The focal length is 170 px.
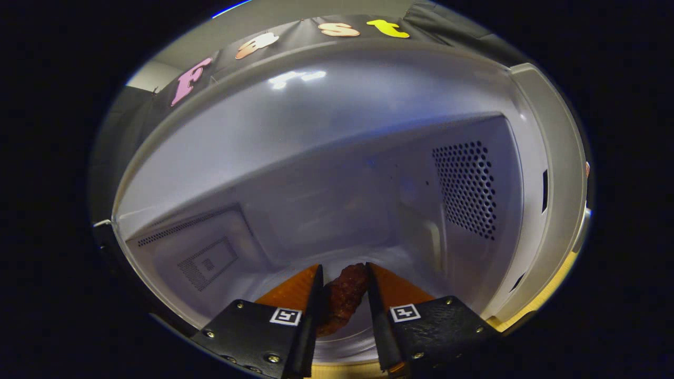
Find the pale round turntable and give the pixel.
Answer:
[345, 341]

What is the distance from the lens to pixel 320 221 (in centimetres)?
27.8

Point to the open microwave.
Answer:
(337,173)

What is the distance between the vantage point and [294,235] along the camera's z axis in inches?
11.07

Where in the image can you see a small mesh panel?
(206, 264)

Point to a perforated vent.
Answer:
(466,187)

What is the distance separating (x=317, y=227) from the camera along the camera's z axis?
0.280 m

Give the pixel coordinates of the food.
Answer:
(345, 297)
